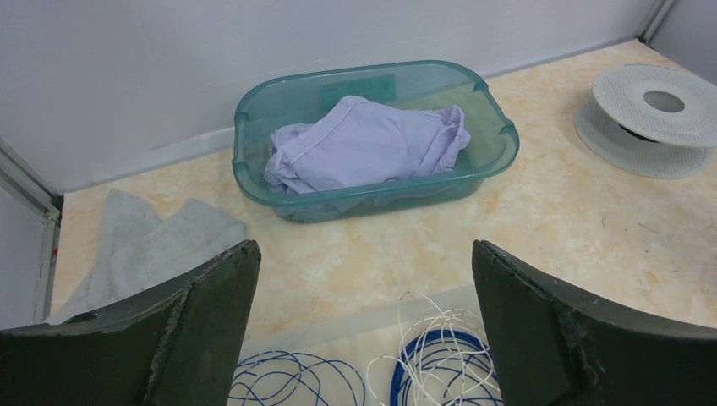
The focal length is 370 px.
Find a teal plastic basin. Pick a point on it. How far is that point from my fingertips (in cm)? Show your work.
Where the fingertips would meet: pixel (364, 250), depth ≈ 14.9 cm
Teal plastic basin: pixel (499, 152), depth ≈ 47.6 cm
Forward = object depth - fingertip depth = 47.6 - 14.9 = 32.7 cm
Right of the fingertips ≈ 17.6 cm
Down from the fingertips ≈ -8.5 cm
Straight-line distance = √(forward² + right² + down²) = √(32.7² + 17.6² + (-8.5)²) = 38.1 cm
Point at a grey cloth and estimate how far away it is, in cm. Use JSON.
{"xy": [144, 237], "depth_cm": 46.1}
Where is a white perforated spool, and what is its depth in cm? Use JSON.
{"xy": [655, 110], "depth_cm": 52.6}
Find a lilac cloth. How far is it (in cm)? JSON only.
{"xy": [363, 144], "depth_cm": 46.1}
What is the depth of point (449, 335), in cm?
39.3
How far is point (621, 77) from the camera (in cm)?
57.5
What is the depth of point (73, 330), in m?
0.06
